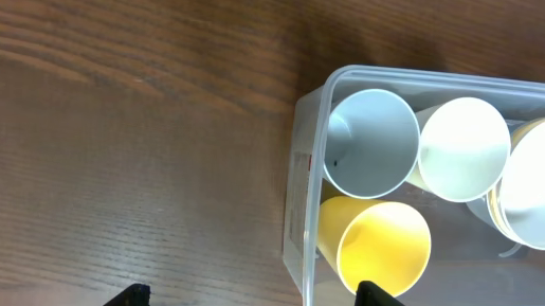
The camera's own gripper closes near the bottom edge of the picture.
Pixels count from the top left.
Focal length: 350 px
**What's the z-distance of the container at pixel (486, 285) from the camera? Roughly is fine. Write numbers in words.**
thirty-six centimetres

**What's the approach-axis offset to the yellow cup at pixel (373, 231) from the fingertips? Roughly is fine. Write numbers in words.**
eighteen centimetres

**10 centimetres forward along the gripper axis — would that still leave it short of the white cup at pixel (373, 130)? Write 1 for yes and 0 for no.**
1

**How far laterally do the gripper fingers have to travel to be aligned with the container at pixel (486, 285)? Roughly is fine. Write numbers in words.**
right: twenty-six centimetres

**Determine the left-right offset of the white cup at pixel (373, 130) from the fingertips. Roughly is fine. Write numbers in words.**
right: eleven centimetres

**how much to nudge the hand left or right for the yellow cup at pixel (373, 231)
Roughly is fine. Write numbers in words.**
right: eleven centimetres

